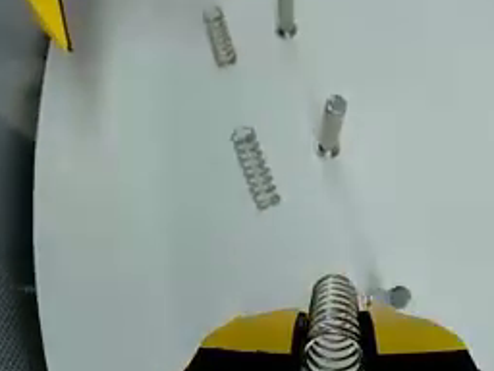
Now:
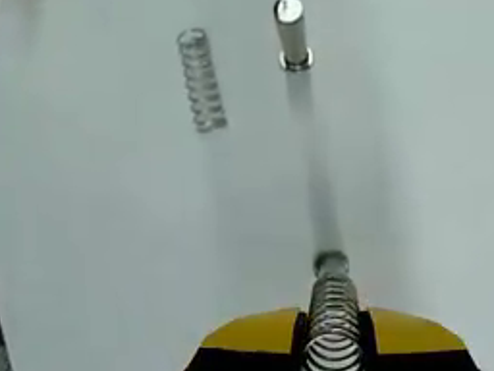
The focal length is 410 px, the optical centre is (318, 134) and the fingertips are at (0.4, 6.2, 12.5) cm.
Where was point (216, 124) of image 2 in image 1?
[272, 202]
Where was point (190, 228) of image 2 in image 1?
[257, 288]
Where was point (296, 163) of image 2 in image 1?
[340, 231]
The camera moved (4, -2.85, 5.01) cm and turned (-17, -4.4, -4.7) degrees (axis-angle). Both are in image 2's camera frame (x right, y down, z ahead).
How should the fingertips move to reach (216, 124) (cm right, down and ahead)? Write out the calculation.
Match in image 1: (272, 202)
Lens distortion: small
With the camera's turn undone = (272, 202) rotated by (17, 4.4, 4.7) degrees = (304, 77)
Parallax in x = 304 - 216 = 88 px
Pixels from centre = 304 - 318 = -14 px
Depth = (focal length · move right - pixels from centre · move ahead) / parallax = (410 · 4 - (-14) · 5.01) / 88 = (1640 - (-70.14)) / 88 = 1710.14 / 88 = 19.4 cm
Right of the camera = (x - centre x) · depth / focal length = (216 - 318) · 19.4 / 410 = -4.8 cm
Down from the camera = (y - centre y) · depth / focal length = (124 - 134) · 19.4 / 410 = -0.5 cm
From the fingertips = (right, down, depth) - fingertips = (-4.8, -0.5, 19.4) - (0.4, 6.2, 12.5) = (-5.2, -6.7, 6.9) cm
Between the fingers? no
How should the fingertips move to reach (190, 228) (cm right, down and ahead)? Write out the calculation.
Match in image 1: (257, 288)
Lens distortion: small
With the camera's turn undone = (257, 288) rotated by (17, 4.4, 4.7) degrees = (285, 155)
Parallax in x = 285 - 190 = 95 px
Pixels from centre = 285 - 318 = -33 px
Depth = (focal length · move right - pixels from centre · move ahead) / parallax = (410 · 4 - (-33) · 5.01) / 95 = (1640 - (-165.33)) / 95 = 1805.33 / 95 = 19.0 cm
Right of the camera ≈ -6.3 cm
Down from the camera ≈ 4.6 cm
From the fingertips = (right, down, depth) - fingertips = (-6.3, 4.6, 19.0) - (0.4, 6.2, 12.5) = (-6.7, -1.6, 6.5) cm
Between the fingers? no
